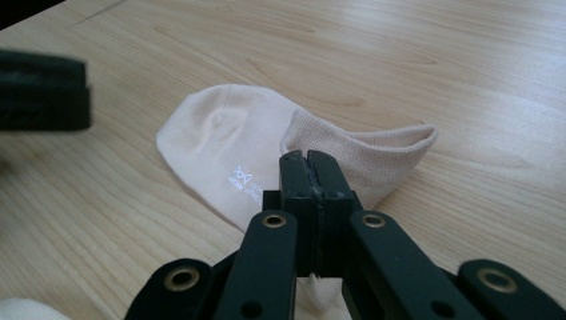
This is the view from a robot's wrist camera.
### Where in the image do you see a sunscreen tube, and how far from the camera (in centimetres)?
I can't tell, because I don't see any sunscreen tube.

### closer one? the light wood counter at pixel 469,80 / the point at 317,154
The point at 317,154

### Distance from camera to the point at 151,250: does it exceed 20 centimetres? True or false?
False

### Give the pixel coordinates of the blurry black block.
42,90

### If I'm looking through this camera, how far away is the point at 46,208?
Approx. 16.0 centimetres

